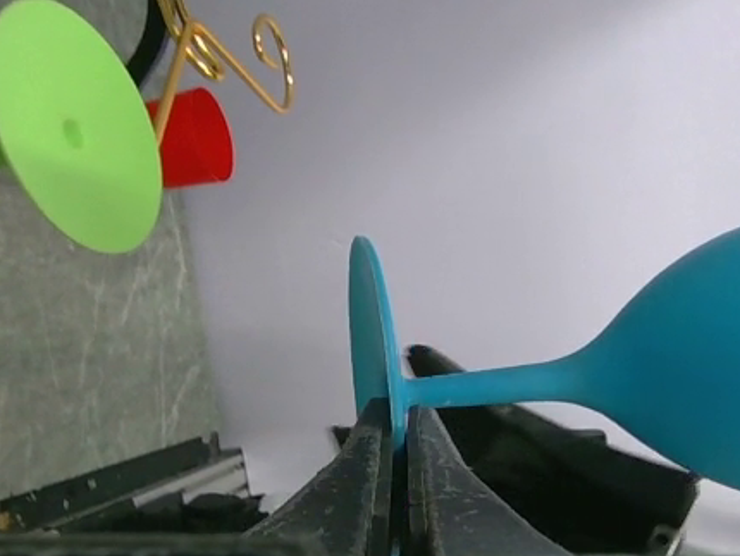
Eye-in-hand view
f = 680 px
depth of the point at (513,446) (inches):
10.3
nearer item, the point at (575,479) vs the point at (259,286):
point at (575,479)
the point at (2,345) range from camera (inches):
21.5
